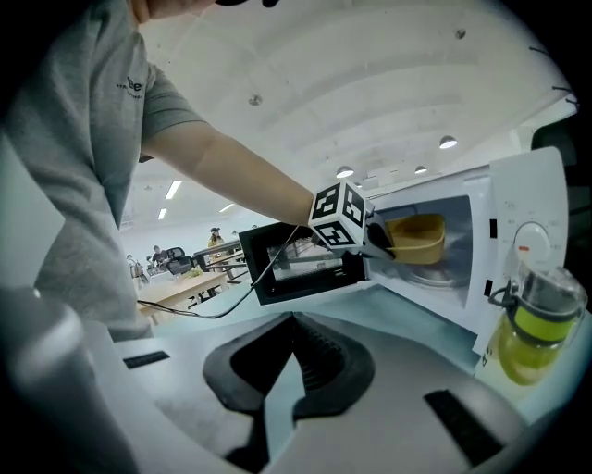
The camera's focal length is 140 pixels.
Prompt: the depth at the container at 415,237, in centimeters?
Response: 27.5 cm

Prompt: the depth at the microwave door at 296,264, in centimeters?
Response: 41.4 cm

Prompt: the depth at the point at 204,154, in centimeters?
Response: 17.6 cm

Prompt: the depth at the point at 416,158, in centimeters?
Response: 411.6 cm

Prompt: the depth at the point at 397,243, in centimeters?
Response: 29.7 cm

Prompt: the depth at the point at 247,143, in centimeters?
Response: 280.7 cm

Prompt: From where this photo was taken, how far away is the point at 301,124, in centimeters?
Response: 284.8 cm

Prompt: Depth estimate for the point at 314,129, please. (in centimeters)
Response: 304.6 cm

